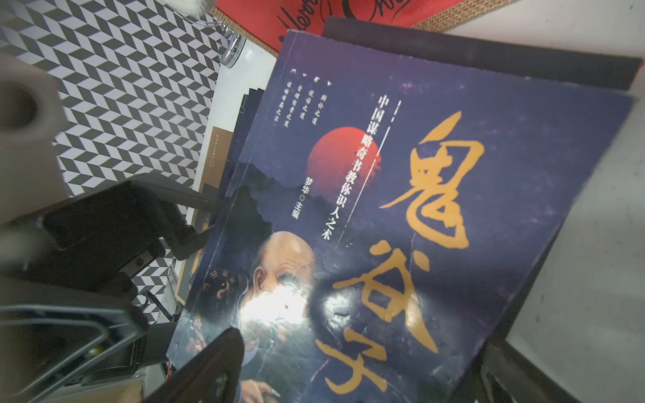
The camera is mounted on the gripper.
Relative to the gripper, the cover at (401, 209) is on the right.
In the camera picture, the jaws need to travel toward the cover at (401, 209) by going up.
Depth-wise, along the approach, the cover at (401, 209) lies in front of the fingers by 2 cm.
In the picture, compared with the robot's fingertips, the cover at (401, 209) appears higher.
